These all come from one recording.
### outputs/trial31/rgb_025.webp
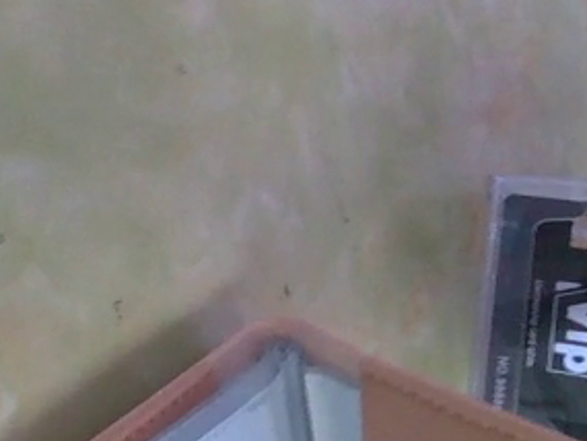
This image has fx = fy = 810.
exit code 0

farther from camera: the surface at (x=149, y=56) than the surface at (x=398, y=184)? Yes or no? No
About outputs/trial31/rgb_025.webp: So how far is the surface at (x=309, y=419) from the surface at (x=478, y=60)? About 15.9 centimetres apart.
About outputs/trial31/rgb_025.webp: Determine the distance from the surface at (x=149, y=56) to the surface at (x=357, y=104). ~7.7 centimetres
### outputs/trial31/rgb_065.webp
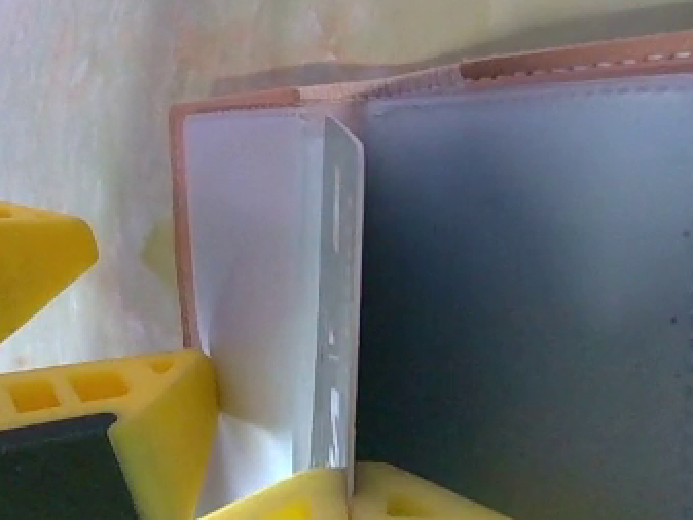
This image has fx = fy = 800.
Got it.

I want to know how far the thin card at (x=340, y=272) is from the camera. 12.4 centimetres or so.
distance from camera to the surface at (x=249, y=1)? Maybe 17.1 centimetres.
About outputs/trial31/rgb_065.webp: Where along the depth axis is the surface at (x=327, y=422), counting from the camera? About 12.7 centimetres.
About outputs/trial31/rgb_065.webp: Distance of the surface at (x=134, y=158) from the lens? The camera is 24.4 centimetres from the surface at (x=134, y=158).
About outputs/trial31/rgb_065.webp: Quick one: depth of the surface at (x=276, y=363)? Looks like 14.9 centimetres.
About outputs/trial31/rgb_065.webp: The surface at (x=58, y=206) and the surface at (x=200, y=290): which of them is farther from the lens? The surface at (x=58, y=206) is deeper.
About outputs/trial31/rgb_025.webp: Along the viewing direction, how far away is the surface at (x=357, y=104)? Roughly 21.3 centimetres.
